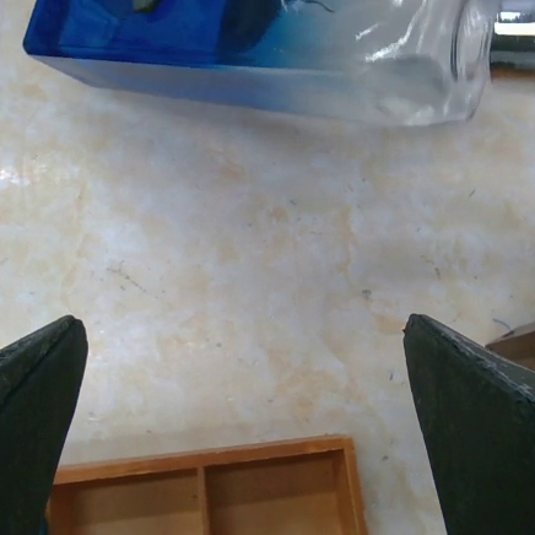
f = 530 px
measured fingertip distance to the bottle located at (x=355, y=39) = 117 mm.
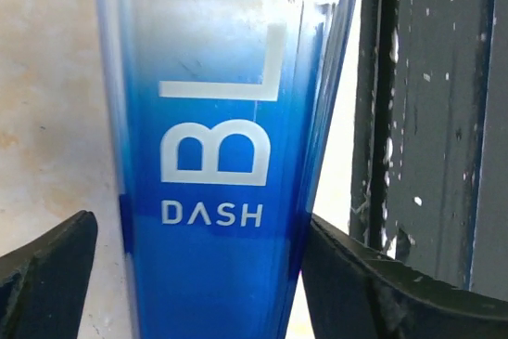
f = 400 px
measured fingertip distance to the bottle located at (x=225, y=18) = 78 mm.
